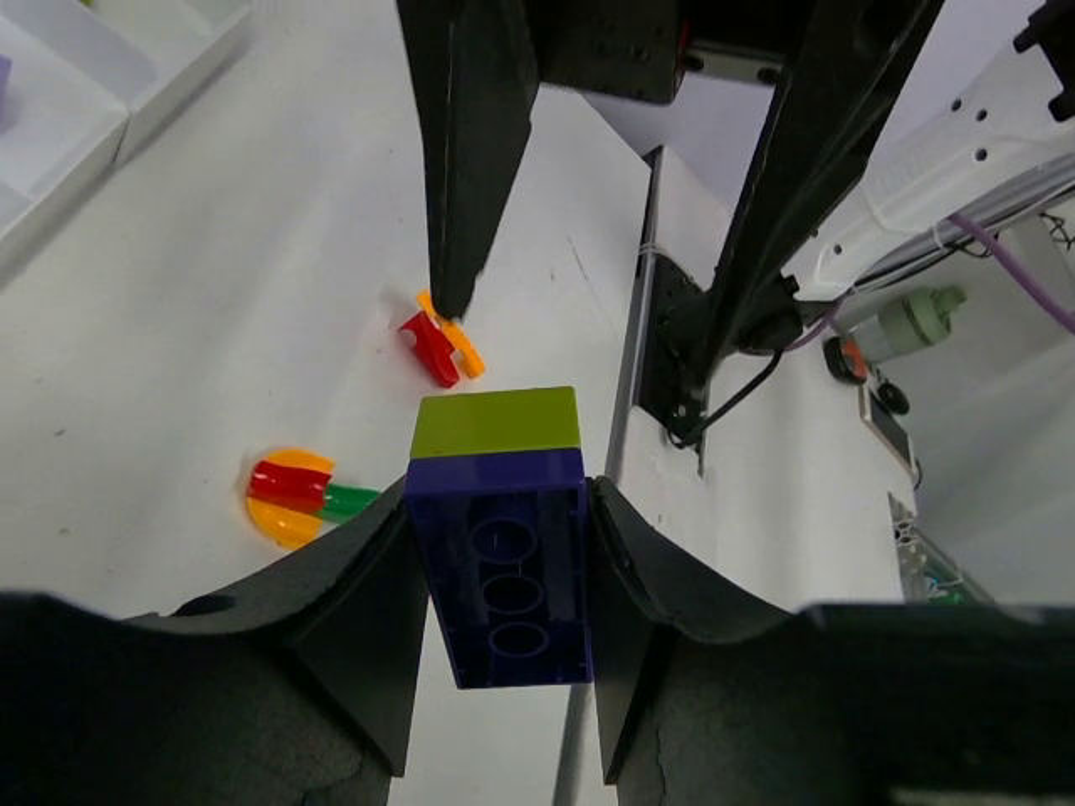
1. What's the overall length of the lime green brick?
About 0.031 m.
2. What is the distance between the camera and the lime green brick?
About 0.126 m.
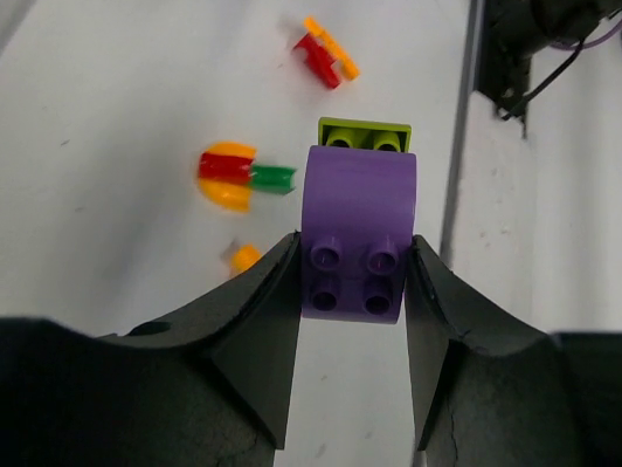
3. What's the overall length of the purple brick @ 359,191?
About 0.053 m.
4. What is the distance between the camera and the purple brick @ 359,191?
About 0.128 m.
